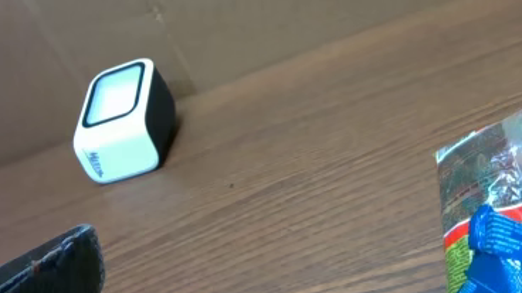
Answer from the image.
For a two-finger grasp, how wide is the white barcode scanner @ (125, 126)?
Answer: 11.4 centimetres
What's the distance to the white barcode scanner @ (125, 126) from the camera position?
Answer: 48.6 centimetres
